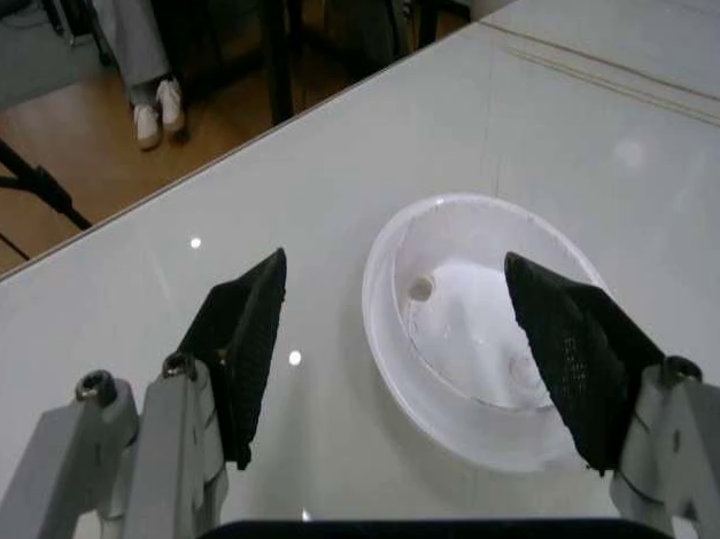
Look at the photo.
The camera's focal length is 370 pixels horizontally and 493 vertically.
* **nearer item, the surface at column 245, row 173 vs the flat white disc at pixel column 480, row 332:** the flat white disc at pixel column 480, row 332
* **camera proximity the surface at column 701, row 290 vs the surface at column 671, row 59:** the surface at column 701, row 290
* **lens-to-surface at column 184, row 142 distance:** 160.3 cm
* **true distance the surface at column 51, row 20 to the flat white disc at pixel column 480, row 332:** 295.6 cm
